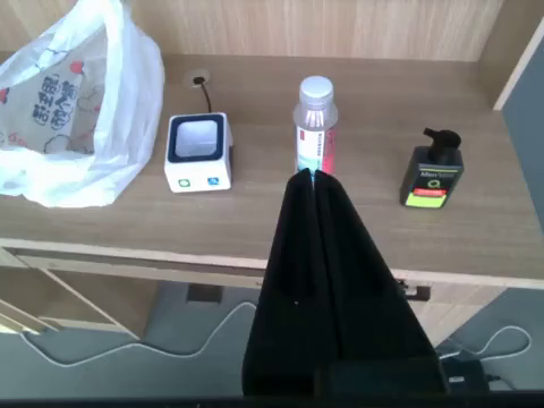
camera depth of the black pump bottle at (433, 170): 50 cm
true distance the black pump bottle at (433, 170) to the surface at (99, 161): 48 cm
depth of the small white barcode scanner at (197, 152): 60 cm
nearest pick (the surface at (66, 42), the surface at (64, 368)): the surface at (66, 42)
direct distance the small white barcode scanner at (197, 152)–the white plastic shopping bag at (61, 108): 27 cm
